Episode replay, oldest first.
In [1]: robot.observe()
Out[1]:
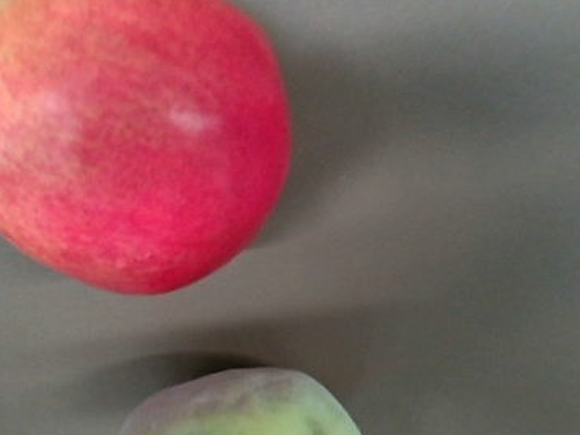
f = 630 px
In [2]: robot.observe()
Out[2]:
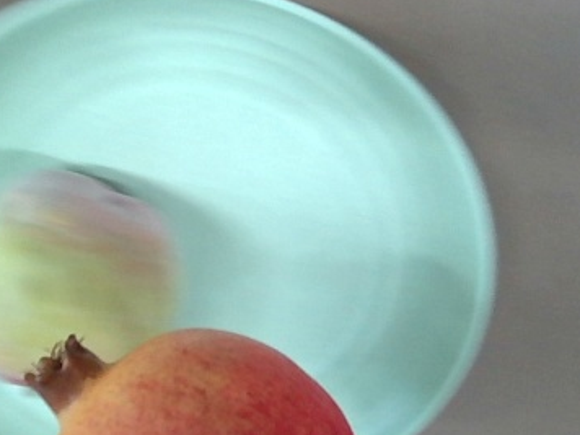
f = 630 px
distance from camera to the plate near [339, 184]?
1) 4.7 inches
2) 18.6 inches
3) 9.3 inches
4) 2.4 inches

3) 9.3 inches

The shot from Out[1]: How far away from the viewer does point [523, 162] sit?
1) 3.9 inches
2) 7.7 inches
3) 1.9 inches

2) 7.7 inches

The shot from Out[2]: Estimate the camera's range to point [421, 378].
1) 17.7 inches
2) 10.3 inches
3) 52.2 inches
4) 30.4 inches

2) 10.3 inches

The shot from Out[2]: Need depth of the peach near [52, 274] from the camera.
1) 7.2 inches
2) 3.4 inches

1) 7.2 inches

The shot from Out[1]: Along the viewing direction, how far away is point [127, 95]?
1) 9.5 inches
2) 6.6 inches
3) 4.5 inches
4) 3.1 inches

3) 4.5 inches

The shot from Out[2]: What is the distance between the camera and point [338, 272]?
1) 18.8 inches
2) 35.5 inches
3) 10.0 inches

3) 10.0 inches

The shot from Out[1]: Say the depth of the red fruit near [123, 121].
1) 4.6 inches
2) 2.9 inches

1) 4.6 inches

